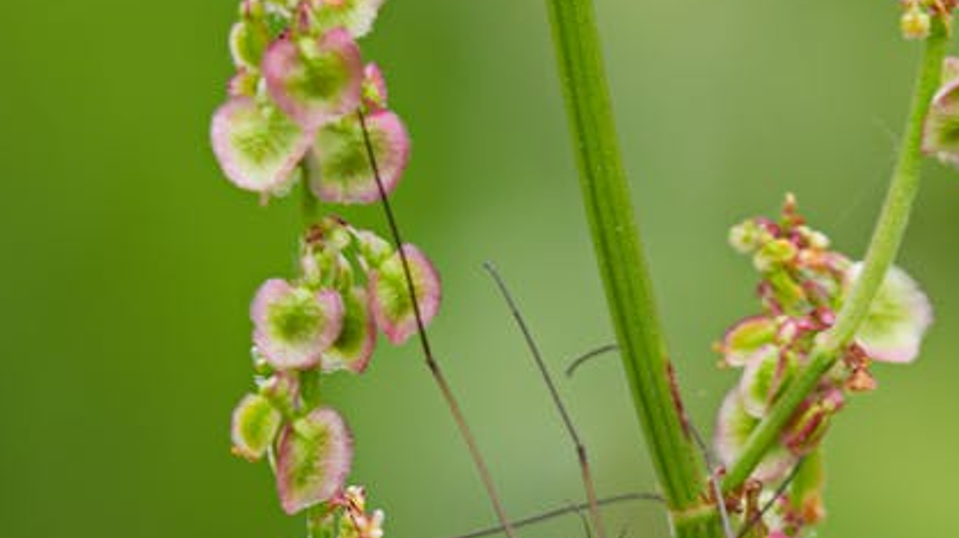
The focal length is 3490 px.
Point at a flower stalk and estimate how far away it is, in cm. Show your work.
Pixel: (870, 266)
Endpoints: (728, 491), (944, 24)
Span in pixels = sqrt((944 - 728)**2 + (491 - 24)**2) = 515 px
True span ~ 1.7 cm
Depth = focal length * true span / span in pixels = 3490 * 1.7 / 515 = 11.5 cm
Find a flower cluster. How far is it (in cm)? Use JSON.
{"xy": [799, 507], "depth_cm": 11.7}
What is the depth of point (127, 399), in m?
0.171
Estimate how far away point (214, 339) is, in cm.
17.2
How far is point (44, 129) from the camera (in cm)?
17.1
